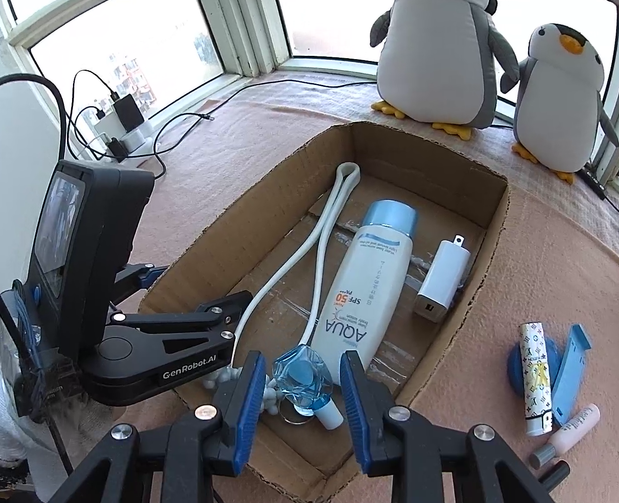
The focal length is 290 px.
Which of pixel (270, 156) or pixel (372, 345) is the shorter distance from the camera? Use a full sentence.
Between pixel (270, 156) and pixel (372, 345), the one closer to the camera is pixel (372, 345).
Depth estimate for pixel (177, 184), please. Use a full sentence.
Measured from the camera, pixel (177, 184) is 0.35m away.
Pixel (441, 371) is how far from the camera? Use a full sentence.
In camera coordinates, pixel (441, 371) has a depth of 0.17m.
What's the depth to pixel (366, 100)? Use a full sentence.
The camera is separated from pixel (366, 100) by 0.42m.
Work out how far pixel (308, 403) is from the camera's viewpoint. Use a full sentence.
Pixel (308, 403) is at a depth of 0.15m.
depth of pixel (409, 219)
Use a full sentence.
Pixel (409, 219) lies at roughly 0.21m from the camera.
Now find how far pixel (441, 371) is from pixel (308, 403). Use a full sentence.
Going straight from pixel (308, 403) to pixel (441, 371) covers 0.10m.
